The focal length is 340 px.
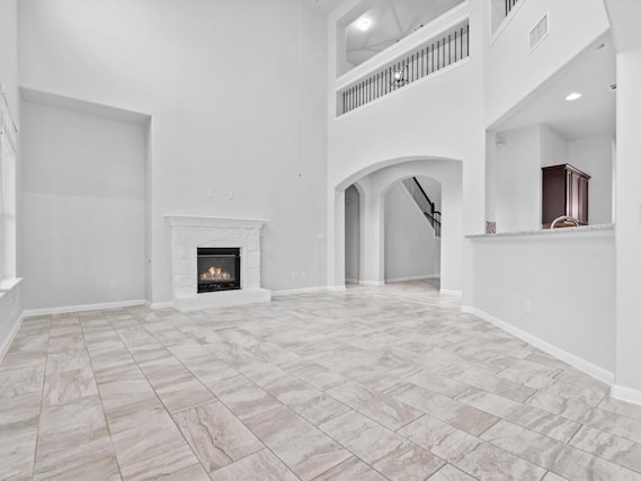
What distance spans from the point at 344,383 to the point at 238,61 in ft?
20.4

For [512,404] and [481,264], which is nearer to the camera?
[512,404]

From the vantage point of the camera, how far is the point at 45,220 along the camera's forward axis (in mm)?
4880

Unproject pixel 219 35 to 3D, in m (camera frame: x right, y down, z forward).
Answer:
(-1.88, -3.79, 6.15)

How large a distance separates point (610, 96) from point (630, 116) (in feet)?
11.1

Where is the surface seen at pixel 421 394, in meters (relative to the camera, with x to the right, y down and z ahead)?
(0.69, 1.06, 2.35)

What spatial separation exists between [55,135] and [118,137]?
2.84ft

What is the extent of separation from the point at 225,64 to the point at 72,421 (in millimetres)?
6151

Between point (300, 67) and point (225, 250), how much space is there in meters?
4.36

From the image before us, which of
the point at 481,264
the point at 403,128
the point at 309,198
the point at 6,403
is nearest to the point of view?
the point at 6,403

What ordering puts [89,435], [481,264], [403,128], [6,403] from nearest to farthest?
[89,435]
[6,403]
[481,264]
[403,128]

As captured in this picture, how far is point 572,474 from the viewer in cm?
155

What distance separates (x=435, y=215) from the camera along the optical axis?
11.2 metres

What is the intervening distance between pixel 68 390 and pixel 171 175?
3967 mm

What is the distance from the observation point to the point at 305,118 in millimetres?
7445

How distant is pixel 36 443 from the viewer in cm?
170

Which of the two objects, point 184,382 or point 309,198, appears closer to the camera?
point 184,382

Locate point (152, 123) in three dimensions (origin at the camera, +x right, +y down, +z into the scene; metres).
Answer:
(-2.77, -1.93, 5.44)

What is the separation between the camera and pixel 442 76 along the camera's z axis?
18.8ft

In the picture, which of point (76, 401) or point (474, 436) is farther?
point (76, 401)

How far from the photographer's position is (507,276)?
4148 millimetres

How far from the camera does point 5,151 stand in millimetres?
3717

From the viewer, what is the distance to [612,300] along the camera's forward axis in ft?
8.58
